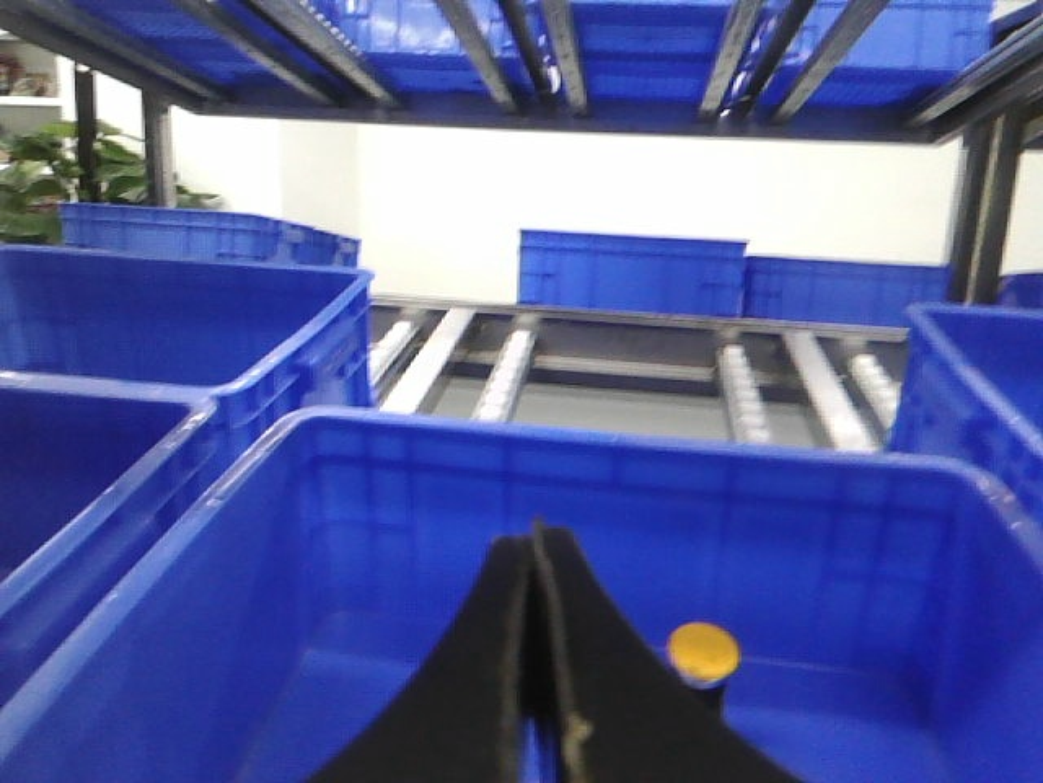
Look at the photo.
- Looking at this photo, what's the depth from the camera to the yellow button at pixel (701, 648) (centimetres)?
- Roughly 44.1 centimetres
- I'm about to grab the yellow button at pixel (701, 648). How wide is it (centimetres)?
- Roughly 3.8 centimetres
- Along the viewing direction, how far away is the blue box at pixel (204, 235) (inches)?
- Roughly 60.4 inches
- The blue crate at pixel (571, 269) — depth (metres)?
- Roughly 1.463 metres
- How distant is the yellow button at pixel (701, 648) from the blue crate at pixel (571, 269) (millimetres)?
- Roughly 1078 millimetres
